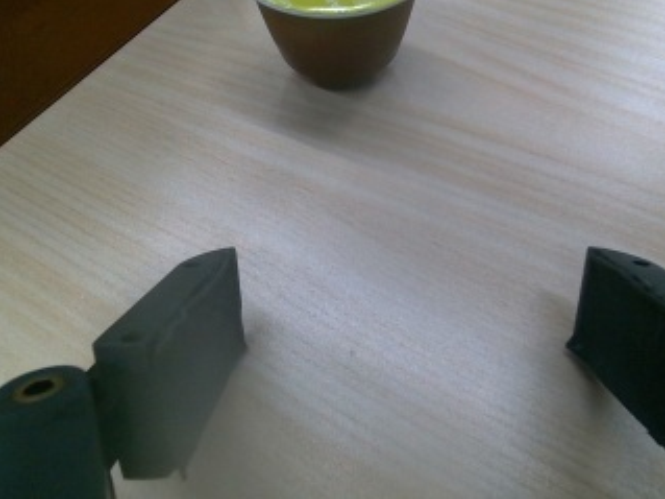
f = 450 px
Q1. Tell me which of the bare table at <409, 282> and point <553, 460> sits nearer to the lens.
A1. Point <553, 460>.

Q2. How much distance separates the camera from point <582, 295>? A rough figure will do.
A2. 3 in.

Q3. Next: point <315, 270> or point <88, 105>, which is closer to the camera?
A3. Point <315, 270>.

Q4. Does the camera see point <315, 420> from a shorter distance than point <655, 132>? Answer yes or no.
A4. Yes.

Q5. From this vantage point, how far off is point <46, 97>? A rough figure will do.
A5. 6 in.

